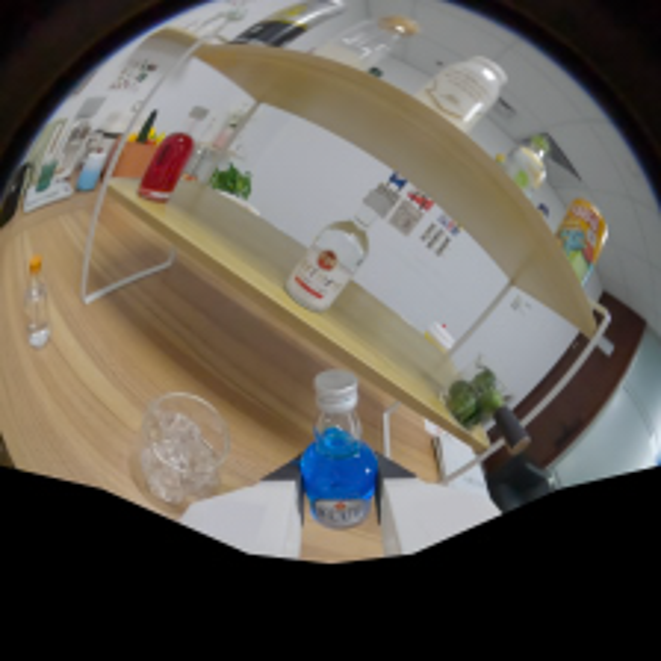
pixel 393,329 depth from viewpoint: 0.298 m.
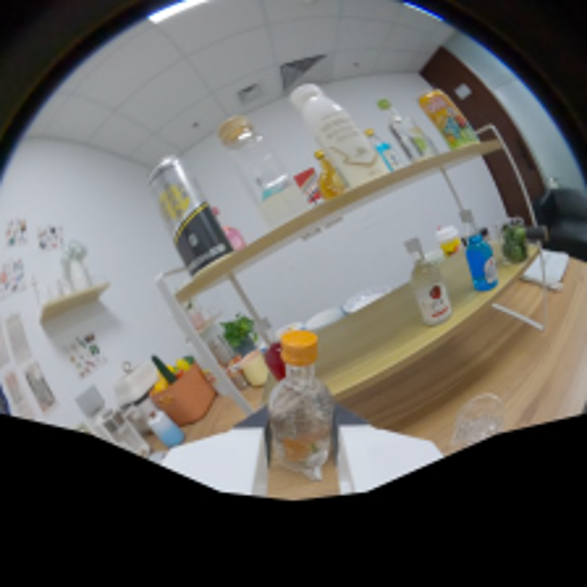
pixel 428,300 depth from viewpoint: 0.214 m.
